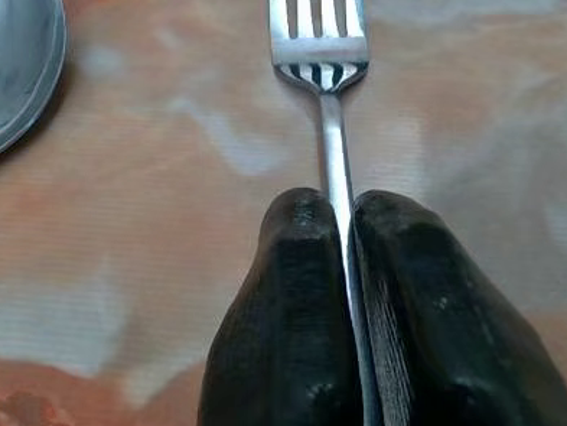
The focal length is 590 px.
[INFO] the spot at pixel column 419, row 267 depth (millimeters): 73
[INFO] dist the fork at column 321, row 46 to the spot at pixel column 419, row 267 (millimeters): 83
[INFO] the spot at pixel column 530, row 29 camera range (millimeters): 145
